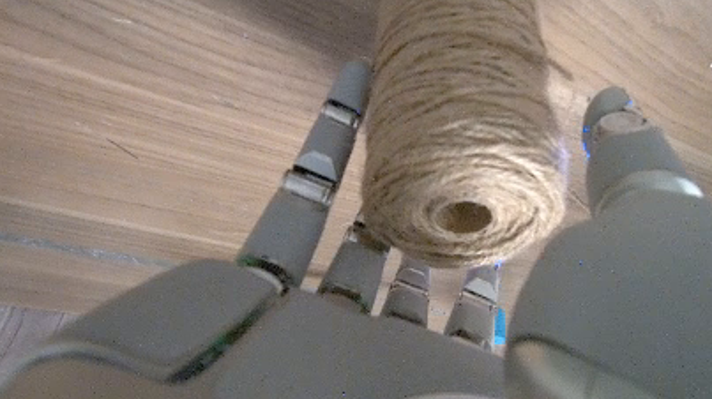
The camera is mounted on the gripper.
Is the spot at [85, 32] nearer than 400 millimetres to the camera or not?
yes
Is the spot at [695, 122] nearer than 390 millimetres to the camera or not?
yes
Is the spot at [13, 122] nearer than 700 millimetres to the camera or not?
yes
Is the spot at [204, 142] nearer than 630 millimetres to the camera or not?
yes
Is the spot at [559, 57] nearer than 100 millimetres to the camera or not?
no
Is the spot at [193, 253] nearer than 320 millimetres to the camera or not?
no
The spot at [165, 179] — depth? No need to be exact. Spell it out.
three hundred thirty-two millimetres
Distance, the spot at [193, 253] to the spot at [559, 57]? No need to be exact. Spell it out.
three hundred eighty-three millimetres
